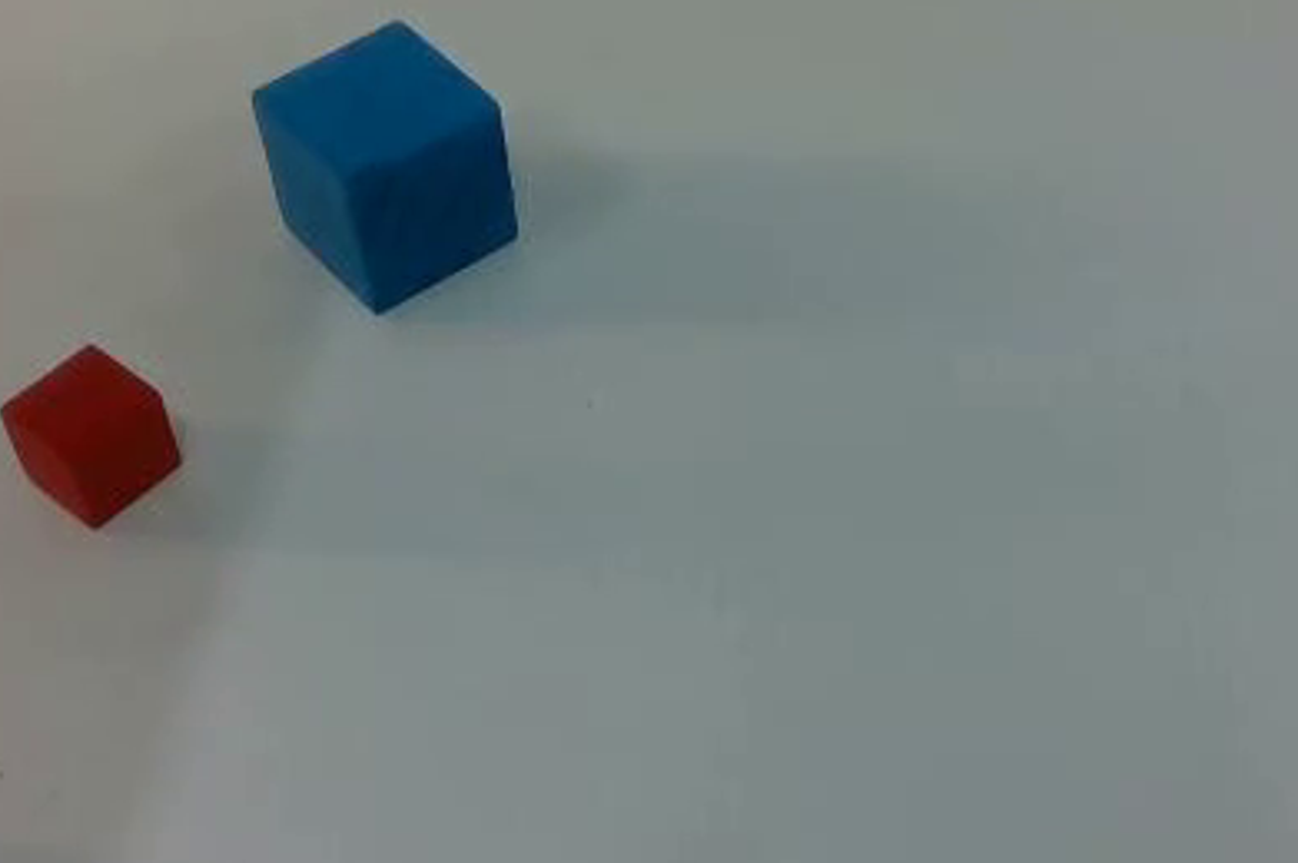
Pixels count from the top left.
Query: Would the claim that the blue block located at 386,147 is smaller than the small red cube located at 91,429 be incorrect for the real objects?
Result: yes
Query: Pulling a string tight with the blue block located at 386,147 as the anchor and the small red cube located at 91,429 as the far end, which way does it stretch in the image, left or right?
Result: left
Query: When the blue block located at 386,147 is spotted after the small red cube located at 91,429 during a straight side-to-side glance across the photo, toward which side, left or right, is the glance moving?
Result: right
